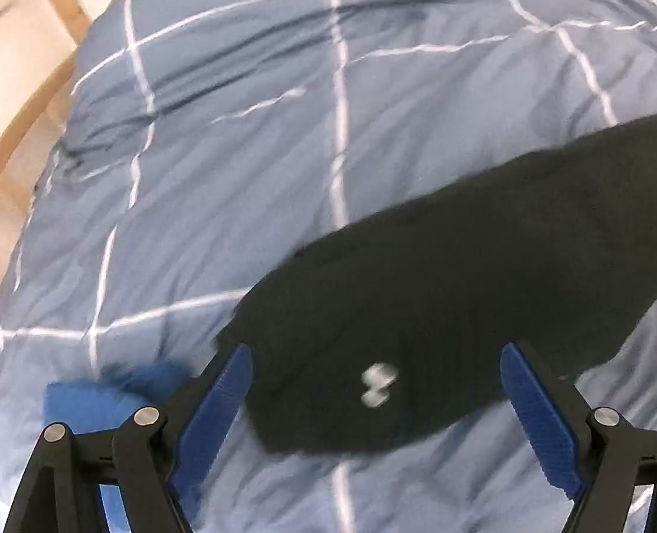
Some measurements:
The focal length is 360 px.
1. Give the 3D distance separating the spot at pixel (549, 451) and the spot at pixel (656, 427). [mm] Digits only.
223
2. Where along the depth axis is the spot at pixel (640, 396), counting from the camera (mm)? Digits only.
184
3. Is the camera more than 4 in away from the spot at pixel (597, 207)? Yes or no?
yes
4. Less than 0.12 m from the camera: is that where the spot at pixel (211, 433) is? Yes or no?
yes
